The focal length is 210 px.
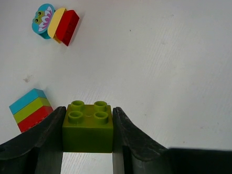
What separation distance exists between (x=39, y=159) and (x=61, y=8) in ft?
1.190

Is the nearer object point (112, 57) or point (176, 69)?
point (176, 69)

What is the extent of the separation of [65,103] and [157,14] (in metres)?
0.234

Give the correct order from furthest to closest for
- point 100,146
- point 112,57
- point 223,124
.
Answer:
point 112,57, point 223,124, point 100,146

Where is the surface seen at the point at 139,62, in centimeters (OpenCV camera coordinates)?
(4.1, -4.3, 37.2)

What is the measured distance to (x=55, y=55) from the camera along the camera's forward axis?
15.91 inches

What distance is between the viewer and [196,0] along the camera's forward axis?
372mm

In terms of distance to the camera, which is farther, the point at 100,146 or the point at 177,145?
the point at 177,145

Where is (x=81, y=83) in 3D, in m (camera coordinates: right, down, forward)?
(-0.067, -0.007, 0.386)

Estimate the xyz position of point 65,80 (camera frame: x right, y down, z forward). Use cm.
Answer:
(-9.9, -1.2, 39.2)

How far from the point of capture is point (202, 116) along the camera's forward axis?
341 mm

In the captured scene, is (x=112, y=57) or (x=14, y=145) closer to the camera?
(x=14, y=145)

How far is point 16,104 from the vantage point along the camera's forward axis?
368 millimetres

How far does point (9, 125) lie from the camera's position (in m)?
0.398

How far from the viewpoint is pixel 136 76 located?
370 millimetres

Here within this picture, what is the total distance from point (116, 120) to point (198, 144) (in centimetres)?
26.4

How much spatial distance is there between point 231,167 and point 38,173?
0.210ft

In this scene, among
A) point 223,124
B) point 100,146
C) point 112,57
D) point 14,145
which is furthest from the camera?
point 112,57

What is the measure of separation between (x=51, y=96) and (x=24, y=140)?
0.321 metres

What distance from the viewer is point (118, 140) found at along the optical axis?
0.087 meters

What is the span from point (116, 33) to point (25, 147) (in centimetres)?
33.9

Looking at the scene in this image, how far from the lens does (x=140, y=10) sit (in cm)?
38.7

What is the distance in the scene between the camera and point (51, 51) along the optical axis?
0.407m
